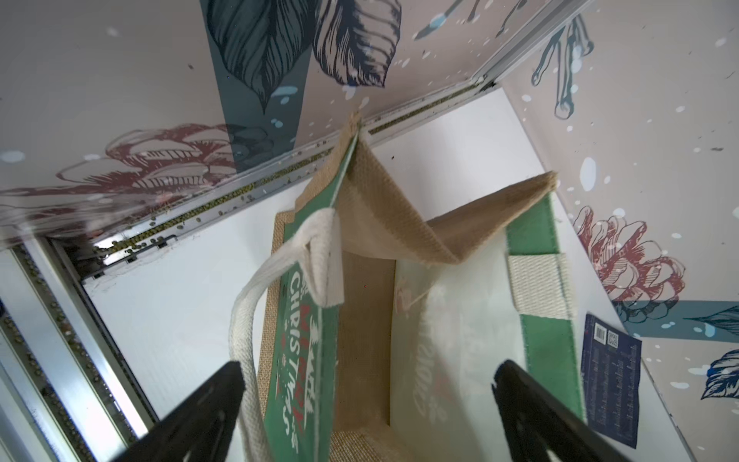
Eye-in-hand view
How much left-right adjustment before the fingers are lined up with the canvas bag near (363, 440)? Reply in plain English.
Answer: 0.004 m to the left, approximately.
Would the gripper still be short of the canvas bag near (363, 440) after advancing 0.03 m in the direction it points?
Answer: yes
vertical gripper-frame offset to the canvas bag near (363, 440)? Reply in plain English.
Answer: 0.182 m down.
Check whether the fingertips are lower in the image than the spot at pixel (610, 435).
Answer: No.
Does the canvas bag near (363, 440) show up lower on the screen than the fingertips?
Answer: Yes.
